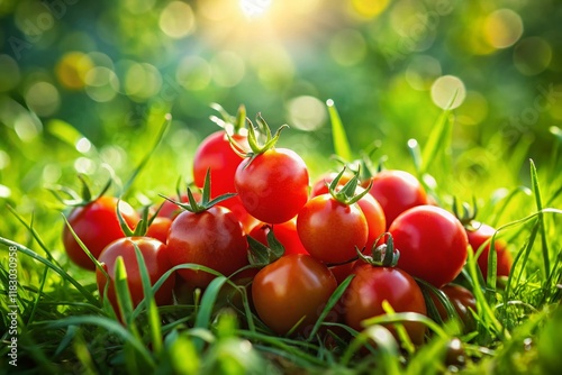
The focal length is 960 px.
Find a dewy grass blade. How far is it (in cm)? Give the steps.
Pixel: (541, 219)
Endpoints: (532, 159), (547, 277)
Span in the image = √((547 − 532)² + (277 − 159)²) = 119 px
Real span ≈ 4.7 cm
Depth = focal length × real span ÷ span in the image = 960 × 4.7 ÷ 119 = 37.9 cm
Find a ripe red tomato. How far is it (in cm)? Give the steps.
Pixel: (292, 292)
Endpoints: (260, 317), (326, 267)
Span in the image = √((326 − 260)² + (317 − 267)²) = 83 px
Real span ≈ 3.1 cm
Depth = focal length × real span ÷ span in the image = 960 × 3.1 ÷ 83 = 35.9 cm
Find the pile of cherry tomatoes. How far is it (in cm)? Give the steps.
Pixel: (289, 238)
Endpoints: (70, 218), (508, 258)
Span in the image = √((508 − 70)² + (258 − 218)²) = 440 px
Real span ≈ 17.1 cm
Depth = focal length × real span ÷ span in the image = 960 × 17.1 ÷ 440 = 37.3 cm
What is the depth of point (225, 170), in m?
0.41
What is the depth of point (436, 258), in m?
0.37
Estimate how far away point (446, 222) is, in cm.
37.9
